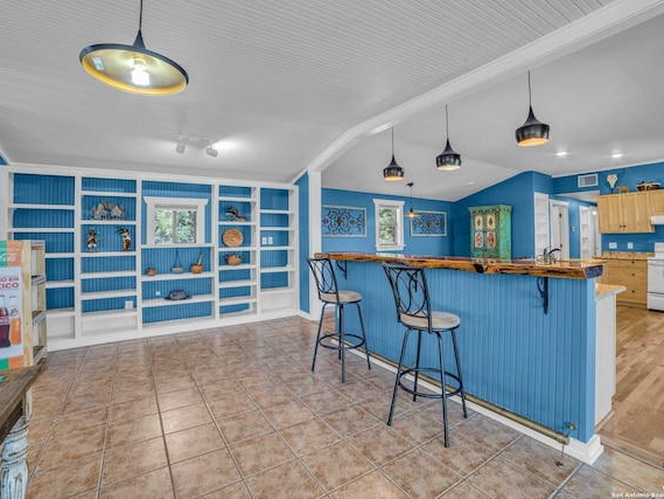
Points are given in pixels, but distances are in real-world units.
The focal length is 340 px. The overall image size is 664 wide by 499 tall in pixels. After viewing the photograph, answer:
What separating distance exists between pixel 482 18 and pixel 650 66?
225cm

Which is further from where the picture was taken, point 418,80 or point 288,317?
point 288,317

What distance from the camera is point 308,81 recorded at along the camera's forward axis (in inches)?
119

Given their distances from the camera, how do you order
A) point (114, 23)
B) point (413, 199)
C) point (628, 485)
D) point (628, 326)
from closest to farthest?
point (628, 485)
point (114, 23)
point (628, 326)
point (413, 199)

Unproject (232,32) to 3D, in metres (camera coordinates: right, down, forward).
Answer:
(-0.68, -1.49, 2.33)

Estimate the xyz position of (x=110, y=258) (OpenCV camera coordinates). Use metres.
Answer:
(-3.26, 0.14, 5.02)

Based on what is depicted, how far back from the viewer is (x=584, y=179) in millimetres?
7157

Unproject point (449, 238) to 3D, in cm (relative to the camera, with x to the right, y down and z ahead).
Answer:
(326, -29, 923)

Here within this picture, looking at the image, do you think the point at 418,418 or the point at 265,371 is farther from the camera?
the point at 265,371

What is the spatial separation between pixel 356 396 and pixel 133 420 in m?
1.73

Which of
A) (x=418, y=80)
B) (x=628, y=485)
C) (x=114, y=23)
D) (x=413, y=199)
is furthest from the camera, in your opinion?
(x=413, y=199)

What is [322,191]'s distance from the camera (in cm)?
697

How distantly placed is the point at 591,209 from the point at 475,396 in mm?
9268

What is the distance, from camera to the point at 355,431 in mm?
2339

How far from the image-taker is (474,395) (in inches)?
103

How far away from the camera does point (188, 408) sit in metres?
2.73

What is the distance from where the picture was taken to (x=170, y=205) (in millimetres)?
5320

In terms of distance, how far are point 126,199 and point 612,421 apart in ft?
20.0

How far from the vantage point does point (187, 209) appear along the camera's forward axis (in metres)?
5.50

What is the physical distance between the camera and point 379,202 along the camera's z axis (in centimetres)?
778

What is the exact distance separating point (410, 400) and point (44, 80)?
399 cm

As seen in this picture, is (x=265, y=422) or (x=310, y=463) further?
(x=265, y=422)

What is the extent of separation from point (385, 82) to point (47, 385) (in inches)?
166
